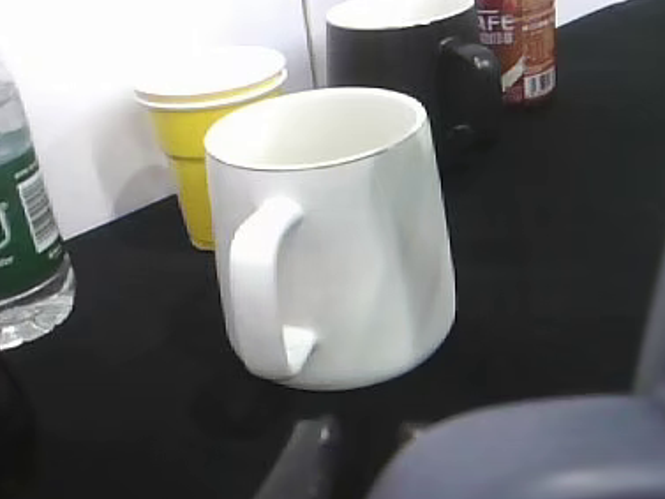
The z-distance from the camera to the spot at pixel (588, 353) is 30.3cm.
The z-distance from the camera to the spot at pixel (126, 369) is 33.1cm.
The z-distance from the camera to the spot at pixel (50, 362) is 34.1cm.
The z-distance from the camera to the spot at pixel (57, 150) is 43.5cm.
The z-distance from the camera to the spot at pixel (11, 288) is 34.6cm.
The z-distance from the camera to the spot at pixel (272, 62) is 41.1cm.
